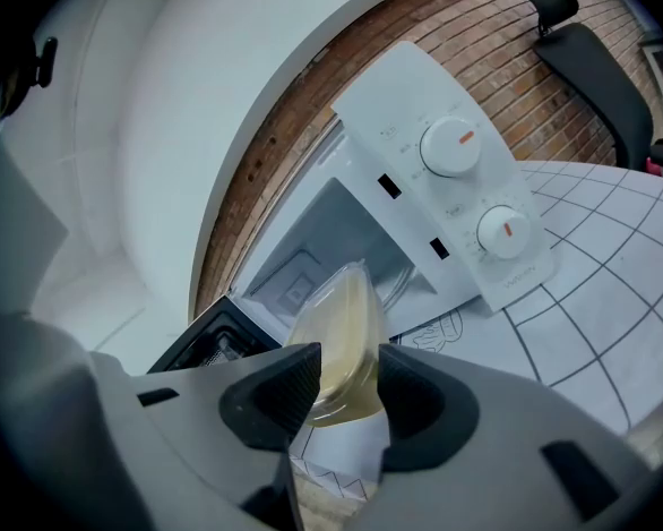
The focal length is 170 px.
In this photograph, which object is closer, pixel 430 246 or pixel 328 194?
pixel 430 246

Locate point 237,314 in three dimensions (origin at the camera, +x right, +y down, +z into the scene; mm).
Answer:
(-181, 92, 301)

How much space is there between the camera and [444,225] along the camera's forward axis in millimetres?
114

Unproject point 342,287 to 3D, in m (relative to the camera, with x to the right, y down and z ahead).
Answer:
(0.011, 0.023, 0.181)

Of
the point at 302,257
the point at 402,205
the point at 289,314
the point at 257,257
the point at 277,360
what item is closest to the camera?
the point at 277,360

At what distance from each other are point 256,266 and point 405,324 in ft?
0.760

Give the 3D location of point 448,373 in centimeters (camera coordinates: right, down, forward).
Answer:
(5.0, 4.7, 5.7)

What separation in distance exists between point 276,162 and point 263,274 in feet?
1.845

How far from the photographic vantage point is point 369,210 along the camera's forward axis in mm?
159

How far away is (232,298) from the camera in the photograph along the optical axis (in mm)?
306

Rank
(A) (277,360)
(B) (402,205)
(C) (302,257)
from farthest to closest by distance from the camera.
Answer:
(C) (302,257) > (B) (402,205) > (A) (277,360)

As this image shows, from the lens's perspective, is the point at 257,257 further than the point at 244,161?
No

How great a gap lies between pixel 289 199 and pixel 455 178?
15.9 centimetres

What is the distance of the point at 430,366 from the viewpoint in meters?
0.066

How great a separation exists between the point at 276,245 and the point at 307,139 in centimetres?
54.0

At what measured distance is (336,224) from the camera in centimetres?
47.0

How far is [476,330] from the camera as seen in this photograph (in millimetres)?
147

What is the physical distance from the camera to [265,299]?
348 mm

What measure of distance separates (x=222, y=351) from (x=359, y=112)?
1.253ft

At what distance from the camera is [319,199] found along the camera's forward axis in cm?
17.6

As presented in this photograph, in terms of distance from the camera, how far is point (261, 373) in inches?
2.56

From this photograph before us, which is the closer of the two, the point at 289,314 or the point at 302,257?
the point at 289,314

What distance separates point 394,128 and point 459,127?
43 mm
